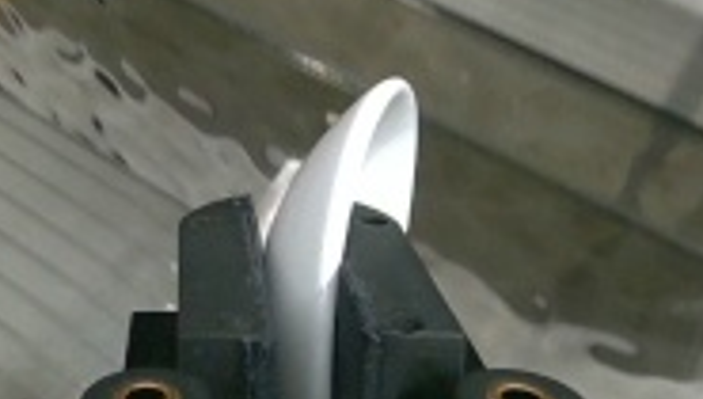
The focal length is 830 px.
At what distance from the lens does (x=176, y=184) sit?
0.759 ft

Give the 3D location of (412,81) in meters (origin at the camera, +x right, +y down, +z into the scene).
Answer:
(0.013, -0.027, 0.192)

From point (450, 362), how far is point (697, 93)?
24.6 centimetres

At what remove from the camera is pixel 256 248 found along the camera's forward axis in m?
0.100

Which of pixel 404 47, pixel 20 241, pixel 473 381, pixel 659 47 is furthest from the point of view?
pixel 659 47

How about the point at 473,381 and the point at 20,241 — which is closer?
the point at 473,381

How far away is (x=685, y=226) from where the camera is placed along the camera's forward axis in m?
0.182

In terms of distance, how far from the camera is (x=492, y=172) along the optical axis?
0.166m

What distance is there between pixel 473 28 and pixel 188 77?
0.213 feet

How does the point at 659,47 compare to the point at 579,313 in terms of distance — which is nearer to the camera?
the point at 579,313

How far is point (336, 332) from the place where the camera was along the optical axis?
9.0cm

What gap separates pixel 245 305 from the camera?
0.085 meters

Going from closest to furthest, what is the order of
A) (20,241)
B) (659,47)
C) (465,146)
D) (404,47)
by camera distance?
(465,146)
(404,47)
(20,241)
(659,47)

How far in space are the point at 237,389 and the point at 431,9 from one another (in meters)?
0.120

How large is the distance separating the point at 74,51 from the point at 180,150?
0.038 m

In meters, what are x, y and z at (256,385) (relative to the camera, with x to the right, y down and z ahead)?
(-0.009, 0.018, 0.079)

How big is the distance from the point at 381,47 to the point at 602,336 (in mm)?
78

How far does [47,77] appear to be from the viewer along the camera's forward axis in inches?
8.84

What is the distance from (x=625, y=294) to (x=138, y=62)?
0.393 ft

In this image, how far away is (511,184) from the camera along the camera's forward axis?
0.540 ft

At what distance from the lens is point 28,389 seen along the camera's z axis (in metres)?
0.192

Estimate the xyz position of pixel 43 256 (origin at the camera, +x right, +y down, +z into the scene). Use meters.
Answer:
(-0.083, 0.015, 0.213)

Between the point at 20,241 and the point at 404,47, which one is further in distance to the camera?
the point at 20,241
